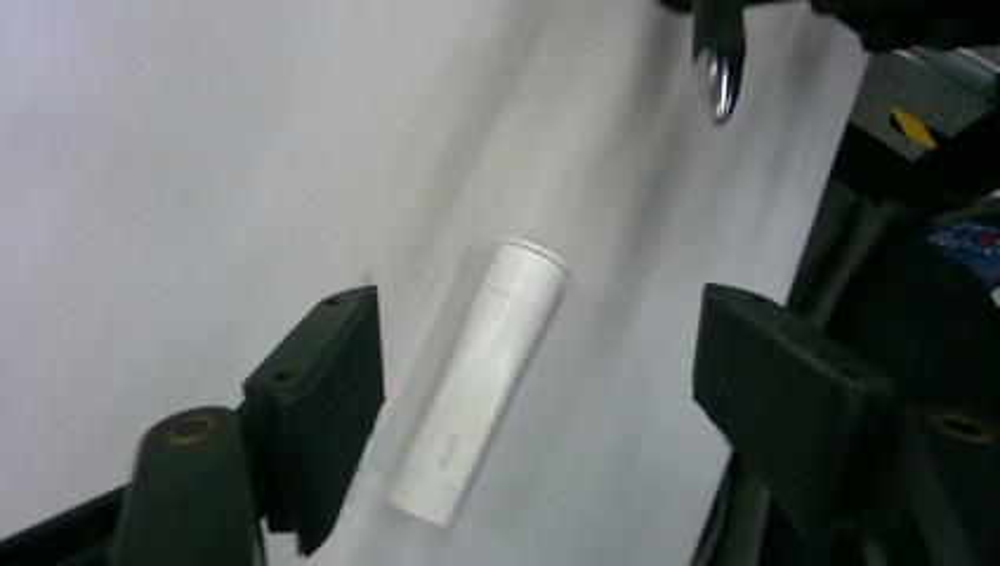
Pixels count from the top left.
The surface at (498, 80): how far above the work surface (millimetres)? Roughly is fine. Roughly 0 mm
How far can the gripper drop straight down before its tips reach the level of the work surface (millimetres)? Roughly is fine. Roughly 68 mm
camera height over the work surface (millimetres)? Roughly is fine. Roughly 178 mm
